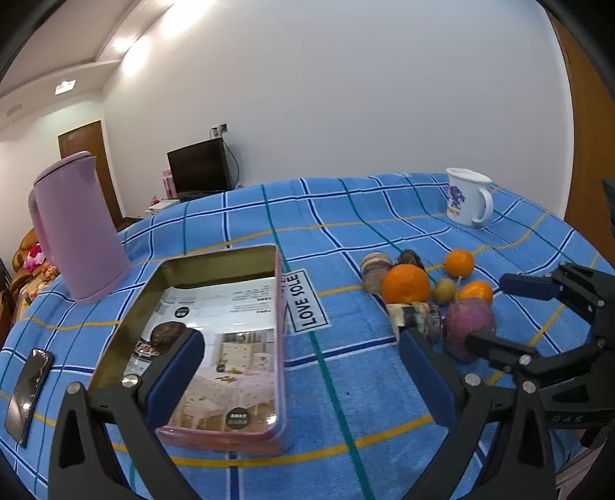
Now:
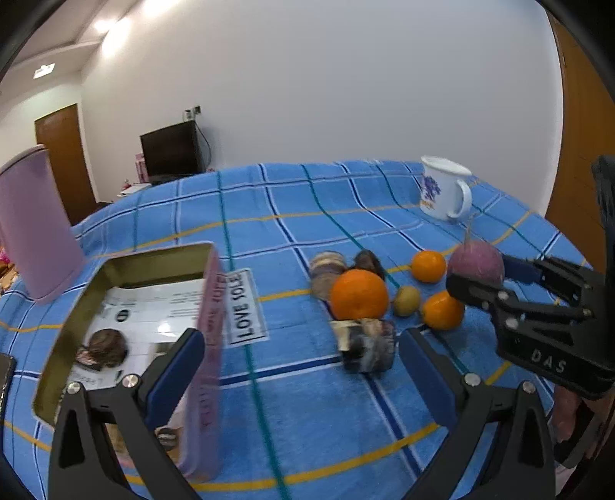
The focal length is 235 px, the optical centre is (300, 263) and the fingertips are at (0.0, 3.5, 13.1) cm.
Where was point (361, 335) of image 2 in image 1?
[413, 313]
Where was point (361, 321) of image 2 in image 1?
[412, 303]
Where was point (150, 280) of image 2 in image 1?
[207, 281]
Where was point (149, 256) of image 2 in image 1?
[208, 258]
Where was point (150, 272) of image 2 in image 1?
[207, 274]
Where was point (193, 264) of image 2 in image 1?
[253, 265]
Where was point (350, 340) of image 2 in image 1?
[405, 317]
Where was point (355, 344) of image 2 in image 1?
[409, 321]
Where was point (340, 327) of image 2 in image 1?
[395, 308]
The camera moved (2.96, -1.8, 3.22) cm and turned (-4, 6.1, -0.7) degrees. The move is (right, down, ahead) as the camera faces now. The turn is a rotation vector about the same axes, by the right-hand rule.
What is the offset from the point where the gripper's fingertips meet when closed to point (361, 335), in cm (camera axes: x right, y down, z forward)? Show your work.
Match in image 1: (413, 313)
Lens distortion: large, but it mostly cancels out here
Corrected for the turn = (413, 313) rotated by (4, -6.1, 0.7) degrees = (382, 295)
Shift in y = 295 - 335 = -40 px
Pixels from centre = 295 - 263 = 32 px
Depth = (focal length * move down - pixels from centre * move ahead) / shift = (235 * (-1.8) - 32 * 3.22) / (-40) = (-423 - 103.04) / (-40) = -526.04 / (-40) = 13.2 cm
Right of the camera: about 3.6 cm
Down from the camera: about 4.3 cm
From the fingertips = (right, down, depth) - fingertips = (3.6, 4.3, 13.2) - (0.0, 3.5, 13.1) = (3.6, 0.8, 0.1) cm
Between the fingers? maybe
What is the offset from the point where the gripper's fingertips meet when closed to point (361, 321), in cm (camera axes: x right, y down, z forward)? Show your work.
Match in image 1: (412, 303)
Lens distortion: small
Corrected for the turn = (412, 303) rotated by (4, -6.1, 0.7) degrees = (381, 286)
Shift in y = 286 - 321 = -35 px
Pixels from centre = 286 - 263 = 23 px
Depth = (focal length * move down - pixels from centre * move ahead) / shift = (235 * (-1.8) - 23 * 3.22) / (-35) = (-423 - 74.06) / (-35) = -497.06 / (-35) = 14.2 cm
Right of the camera: about 3.8 cm
Down from the camera: about 3.7 cm
From the fingertips = (right, down, depth) - fingertips = (3.8, 3.7, 14.2) - (0.0, 3.5, 13.1) = (3.8, 0.2, 1.1) cm
Between the fingers? maybe
